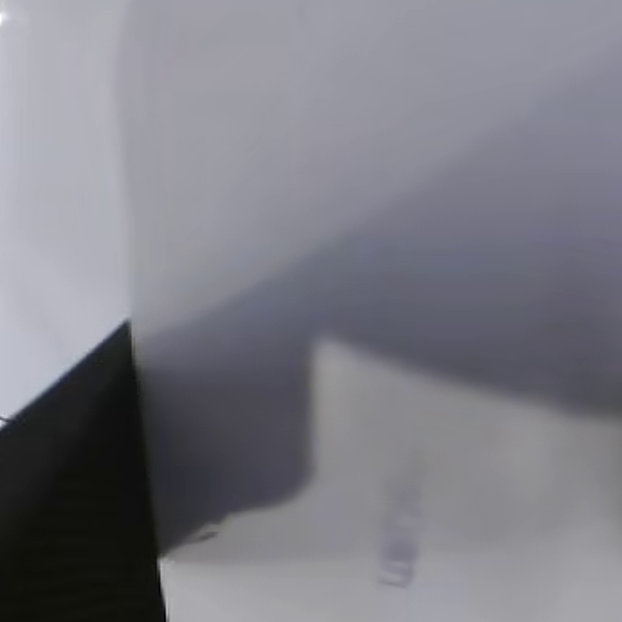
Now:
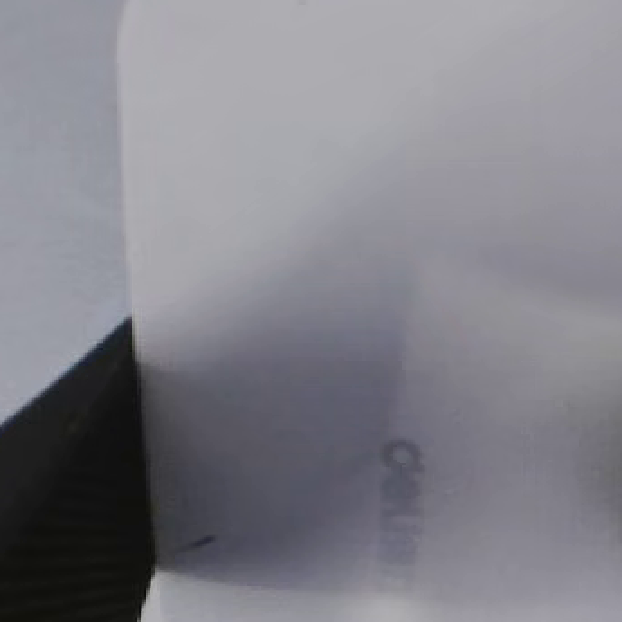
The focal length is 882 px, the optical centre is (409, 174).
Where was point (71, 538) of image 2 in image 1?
on the gripper
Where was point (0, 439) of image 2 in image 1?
on the gripper
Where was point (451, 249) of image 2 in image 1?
out of view
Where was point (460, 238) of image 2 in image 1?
out of view
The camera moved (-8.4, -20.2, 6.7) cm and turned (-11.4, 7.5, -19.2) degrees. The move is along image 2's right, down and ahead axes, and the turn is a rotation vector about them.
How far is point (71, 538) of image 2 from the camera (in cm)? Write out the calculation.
In image 1: it moves with the camera, so can't triangulate
Depth: about 8.2 cm
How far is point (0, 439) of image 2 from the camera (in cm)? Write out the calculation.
In image 1: it moves with the camera, so can't triangulate
Depth: about 8.5 cm
